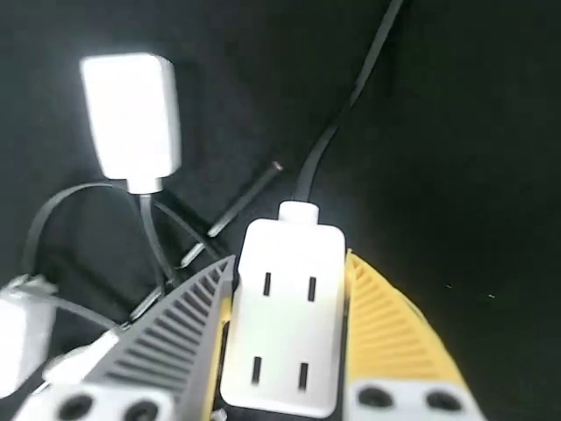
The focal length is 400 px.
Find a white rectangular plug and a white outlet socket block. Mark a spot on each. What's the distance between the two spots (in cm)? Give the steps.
White rectangular plug: at (132, 115), depth ≈ 15.2 cm
White outlet socket block: at (282, 333), depth ≈ 11.4 cm
Difference in the image plane ≈ 9.0 cm
Depth difference = 15.2 - 11.4 = 3.8 cm
Straight-line distance = √(difference in the image plane² + depth difference²) = √(9.0² + 3.8²) = 9.8 cm
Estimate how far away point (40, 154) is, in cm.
17.9
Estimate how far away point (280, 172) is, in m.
0.177
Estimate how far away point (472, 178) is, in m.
0.174
